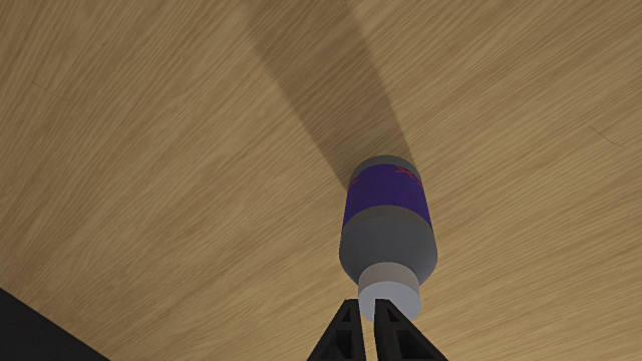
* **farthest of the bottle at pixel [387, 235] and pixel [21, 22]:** pixel [21, 22]
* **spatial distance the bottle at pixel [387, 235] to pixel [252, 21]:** 15.6 cm
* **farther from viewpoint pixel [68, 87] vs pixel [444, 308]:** pixel [444, 308]
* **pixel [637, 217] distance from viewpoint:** 24.9 cm
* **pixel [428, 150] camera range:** 24.8 cm
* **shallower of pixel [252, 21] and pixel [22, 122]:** pixel [252, 21]
